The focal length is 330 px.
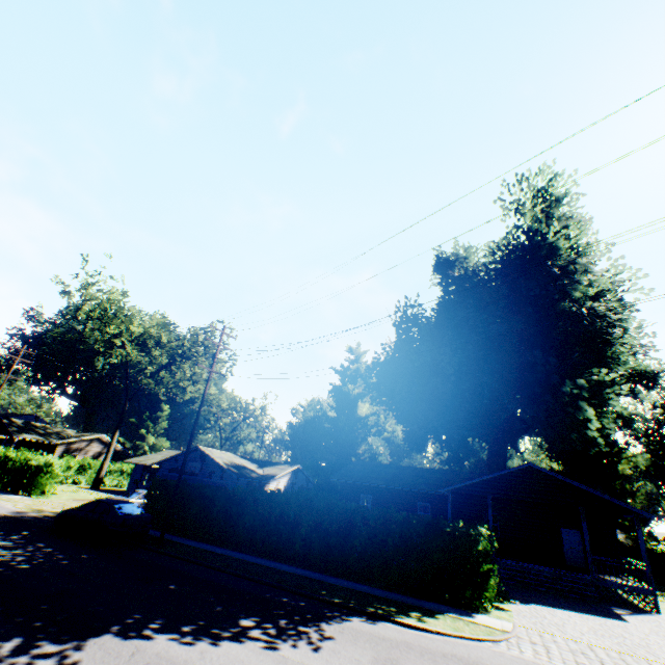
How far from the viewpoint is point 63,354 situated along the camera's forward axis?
226 ft

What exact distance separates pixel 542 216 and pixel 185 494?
110 feet

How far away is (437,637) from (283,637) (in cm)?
472

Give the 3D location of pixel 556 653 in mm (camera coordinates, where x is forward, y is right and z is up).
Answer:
(9711, 6540, -9362)

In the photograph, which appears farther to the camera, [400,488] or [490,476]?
[400,488]

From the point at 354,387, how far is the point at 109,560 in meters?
39.0

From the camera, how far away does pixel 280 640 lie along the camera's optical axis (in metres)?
8.13

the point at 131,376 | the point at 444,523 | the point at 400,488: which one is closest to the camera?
the point at 444,523

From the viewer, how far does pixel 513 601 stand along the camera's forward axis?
15.2 m

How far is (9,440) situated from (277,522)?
190 ft

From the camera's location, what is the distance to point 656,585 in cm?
2667

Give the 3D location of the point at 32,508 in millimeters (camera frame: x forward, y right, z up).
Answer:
(20672, -18637, -10950)

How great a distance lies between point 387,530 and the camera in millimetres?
14820

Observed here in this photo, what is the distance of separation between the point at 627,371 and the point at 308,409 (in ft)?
165

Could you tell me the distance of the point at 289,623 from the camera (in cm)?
919

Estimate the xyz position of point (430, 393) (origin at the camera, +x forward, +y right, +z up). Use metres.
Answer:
(33.53, 9.90, -6.13)

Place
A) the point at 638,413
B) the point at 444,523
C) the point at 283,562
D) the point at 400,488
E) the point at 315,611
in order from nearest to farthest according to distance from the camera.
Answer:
the point at 315,611
the point at 444,523
the point at 283,562
the point at 400,488
the point at 638,413

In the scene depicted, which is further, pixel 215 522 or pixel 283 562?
pixel 215 522

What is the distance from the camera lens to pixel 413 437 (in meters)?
41.9

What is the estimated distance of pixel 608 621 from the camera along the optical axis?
46.0 feet

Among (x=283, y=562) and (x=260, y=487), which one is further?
(x=260, y=487)

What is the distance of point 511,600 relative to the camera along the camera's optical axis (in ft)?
50.4

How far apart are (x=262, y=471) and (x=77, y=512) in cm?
2158
